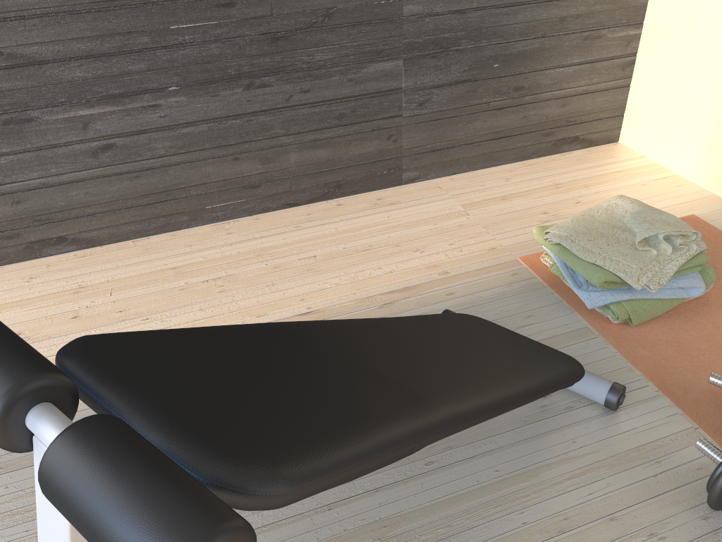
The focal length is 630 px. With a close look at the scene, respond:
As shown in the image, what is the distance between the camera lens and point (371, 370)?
35.9 inches

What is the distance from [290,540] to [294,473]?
0.75m

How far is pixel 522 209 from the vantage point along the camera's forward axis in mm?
2294

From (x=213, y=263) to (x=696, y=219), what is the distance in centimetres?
167

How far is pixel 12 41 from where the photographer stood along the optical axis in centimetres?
177

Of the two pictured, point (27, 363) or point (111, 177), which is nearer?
point (27, 363)

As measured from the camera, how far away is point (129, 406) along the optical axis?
0.61 m

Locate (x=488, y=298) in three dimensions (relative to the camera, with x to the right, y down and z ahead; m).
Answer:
(0.38, 0.08, 1.86)

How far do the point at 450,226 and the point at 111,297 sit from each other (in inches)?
45.2

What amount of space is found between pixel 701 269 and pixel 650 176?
79cm

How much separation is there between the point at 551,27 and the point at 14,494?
7.39 ft

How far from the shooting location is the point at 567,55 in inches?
96.0

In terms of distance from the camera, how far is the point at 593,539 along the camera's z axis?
1216 millimetres

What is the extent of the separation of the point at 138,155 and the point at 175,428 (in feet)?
5.46

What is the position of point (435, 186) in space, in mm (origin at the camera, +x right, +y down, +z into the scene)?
(294, -333, 2470)

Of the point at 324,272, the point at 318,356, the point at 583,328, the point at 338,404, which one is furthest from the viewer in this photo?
the point at 324,272

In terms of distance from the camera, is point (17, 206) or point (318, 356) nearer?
point (318, 356)

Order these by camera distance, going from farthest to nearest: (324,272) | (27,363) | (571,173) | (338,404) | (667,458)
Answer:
(571,173) → (324,272) → (667,458) → (338,404) → (27,363)

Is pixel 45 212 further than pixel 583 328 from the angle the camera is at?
Yes

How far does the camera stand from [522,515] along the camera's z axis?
1.26 metres

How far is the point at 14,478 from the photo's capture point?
1.38m

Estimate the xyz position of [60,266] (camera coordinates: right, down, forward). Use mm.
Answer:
(-1000, -15, 2084)

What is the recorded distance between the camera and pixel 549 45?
93.9 inches
